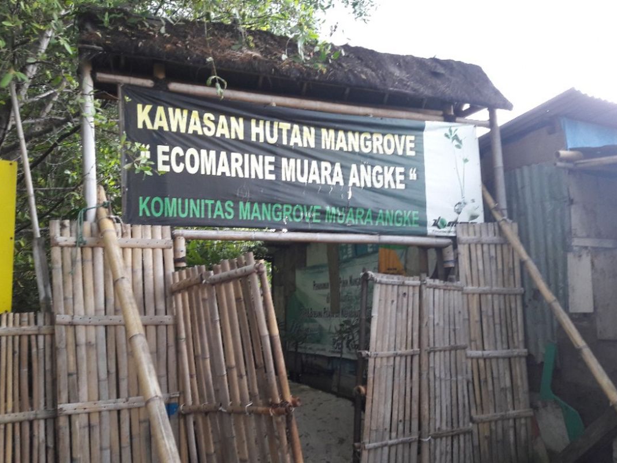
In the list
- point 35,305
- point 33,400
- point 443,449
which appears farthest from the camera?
point 35,305

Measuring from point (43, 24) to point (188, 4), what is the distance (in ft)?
5.39

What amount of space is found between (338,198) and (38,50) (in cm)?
380

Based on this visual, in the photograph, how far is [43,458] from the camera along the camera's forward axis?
4778 mm

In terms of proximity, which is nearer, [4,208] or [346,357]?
[4,208]

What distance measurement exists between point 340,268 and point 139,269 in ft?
14.0

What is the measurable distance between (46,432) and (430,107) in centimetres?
522

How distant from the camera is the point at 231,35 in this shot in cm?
624

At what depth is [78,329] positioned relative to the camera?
16.2ft

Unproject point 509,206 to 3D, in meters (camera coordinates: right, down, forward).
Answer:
(2.42, -0.30, 7.48)

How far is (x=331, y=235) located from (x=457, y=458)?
2578 mm

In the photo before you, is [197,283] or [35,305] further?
[35,305]

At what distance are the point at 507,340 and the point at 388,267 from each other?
1851 millimetres

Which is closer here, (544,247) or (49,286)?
(49,286)

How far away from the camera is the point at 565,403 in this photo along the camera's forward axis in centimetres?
664

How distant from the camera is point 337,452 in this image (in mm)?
7027

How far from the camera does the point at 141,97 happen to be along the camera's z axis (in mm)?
5649

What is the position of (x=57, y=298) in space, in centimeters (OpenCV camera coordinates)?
(-198, 53, 488)

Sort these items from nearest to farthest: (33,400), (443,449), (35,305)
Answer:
(33,400)
(443,449)
(35,305)

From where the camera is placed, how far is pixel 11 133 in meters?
8.20

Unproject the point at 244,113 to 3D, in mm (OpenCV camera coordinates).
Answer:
(-621, -1155, 6051)

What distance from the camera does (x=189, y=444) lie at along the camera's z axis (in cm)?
504

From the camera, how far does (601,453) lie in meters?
6.20
